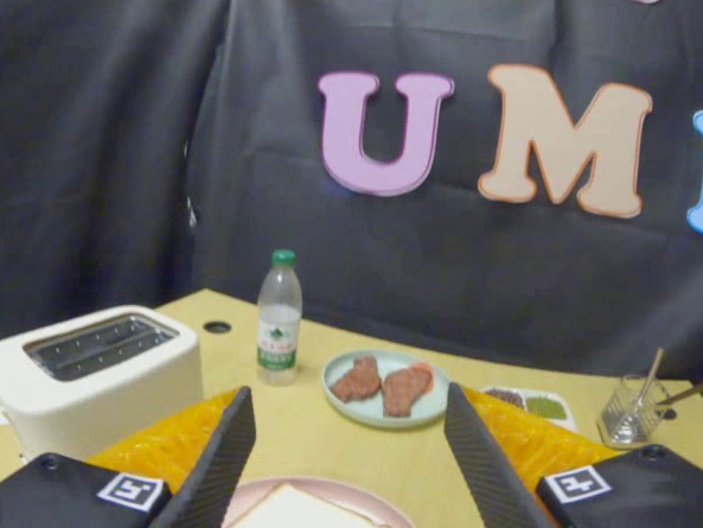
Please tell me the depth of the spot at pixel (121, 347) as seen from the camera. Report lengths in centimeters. It's about 31.8 cm away.
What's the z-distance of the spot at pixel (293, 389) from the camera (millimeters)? Around 555 mm.
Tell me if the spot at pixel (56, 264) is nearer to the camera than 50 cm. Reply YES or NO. NO
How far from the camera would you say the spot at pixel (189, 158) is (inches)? Approximately 36.4 in.
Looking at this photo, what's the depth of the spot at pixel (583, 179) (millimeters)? It's 693 mm away.
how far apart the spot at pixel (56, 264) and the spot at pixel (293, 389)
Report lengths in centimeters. Roughly 60.4 cm in a straight line.
